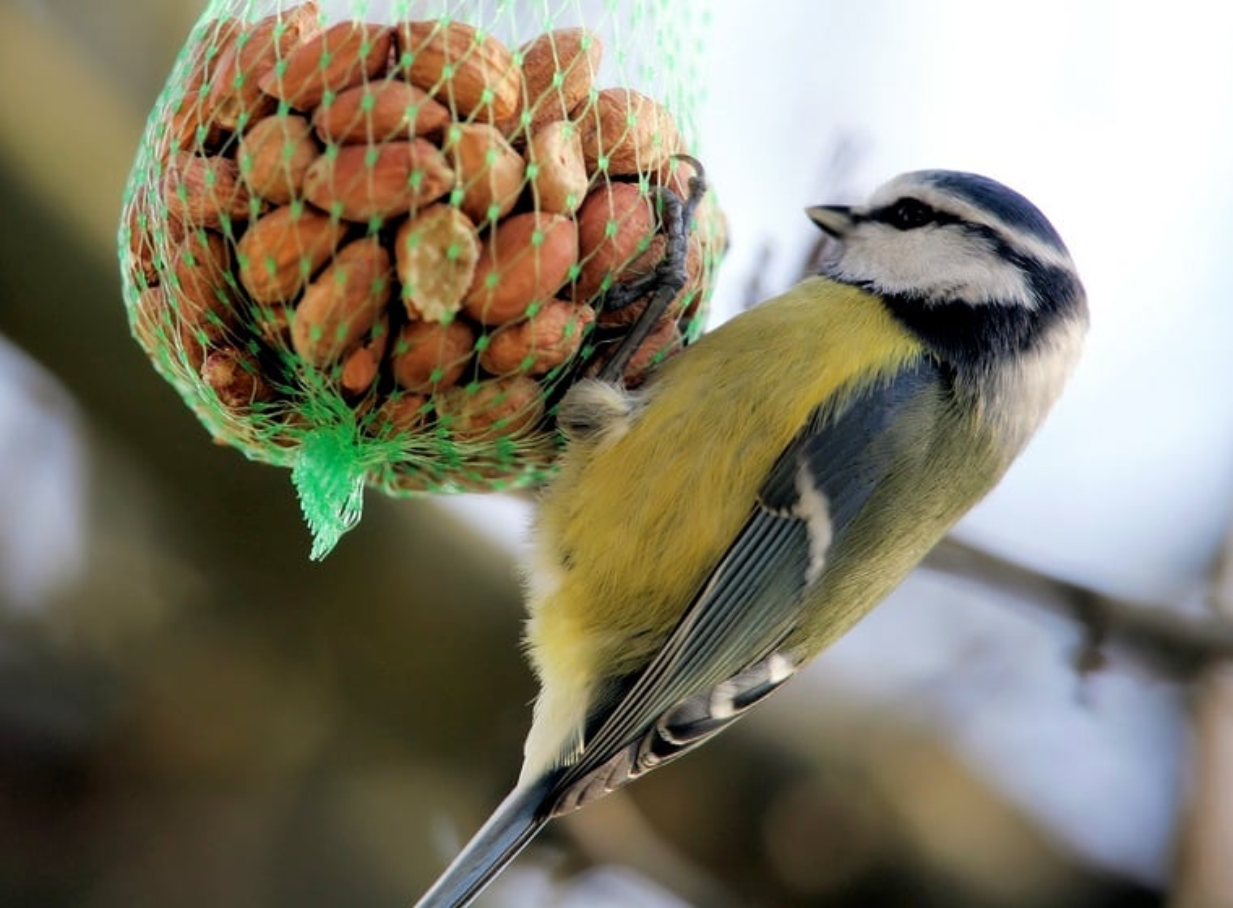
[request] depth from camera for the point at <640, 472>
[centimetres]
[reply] 22.1 centimetres
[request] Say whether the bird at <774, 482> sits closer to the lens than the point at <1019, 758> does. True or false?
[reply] True
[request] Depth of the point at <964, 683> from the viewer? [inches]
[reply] 11.6 inches
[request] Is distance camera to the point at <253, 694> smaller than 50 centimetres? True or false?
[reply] True
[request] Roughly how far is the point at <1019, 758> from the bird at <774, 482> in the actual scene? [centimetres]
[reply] 7.9 centimetres
